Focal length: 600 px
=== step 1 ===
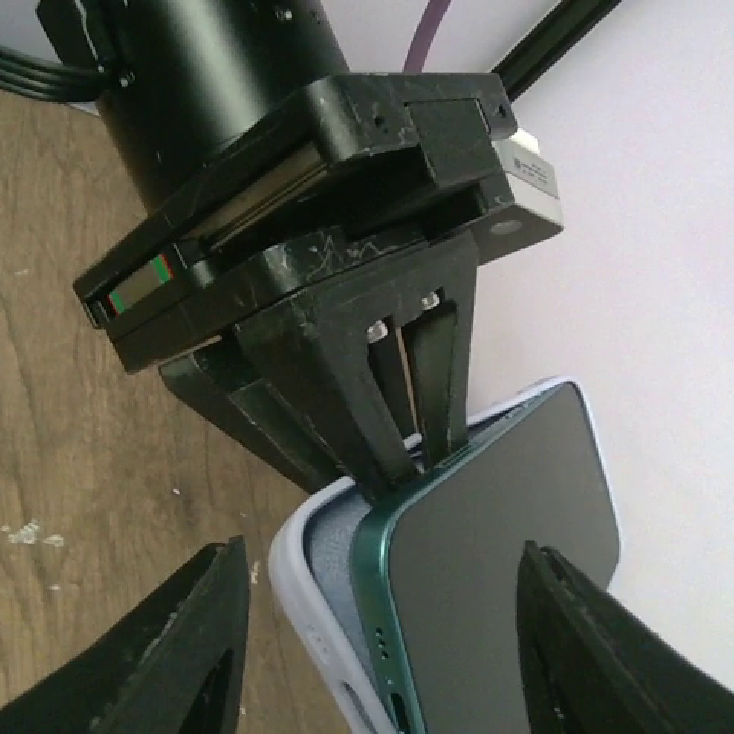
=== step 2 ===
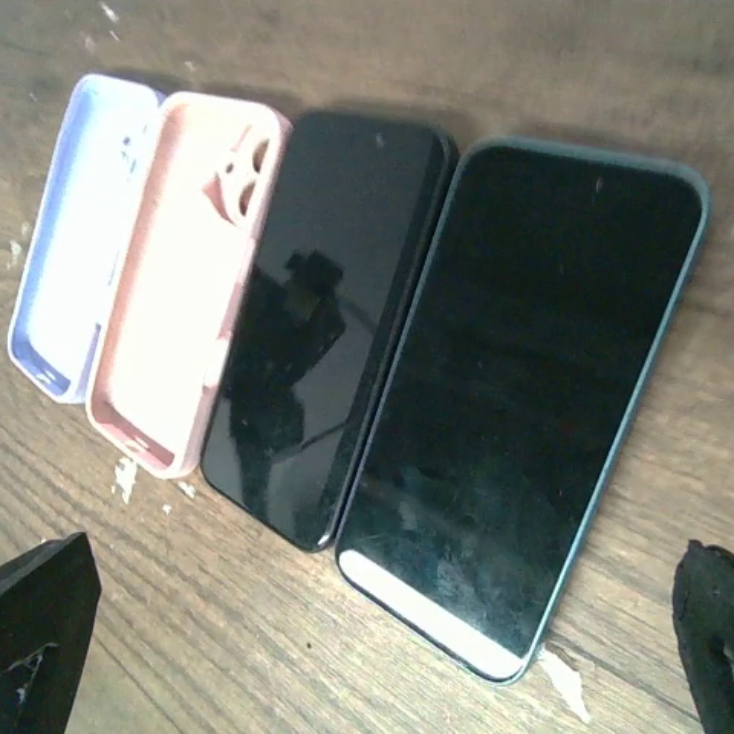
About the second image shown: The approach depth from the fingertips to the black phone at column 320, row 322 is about 121 millimetres.
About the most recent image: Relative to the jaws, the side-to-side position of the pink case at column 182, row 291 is 90 millimetres left.
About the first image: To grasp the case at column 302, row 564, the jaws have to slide left.
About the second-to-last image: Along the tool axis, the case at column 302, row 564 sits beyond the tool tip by 17 millimetres.
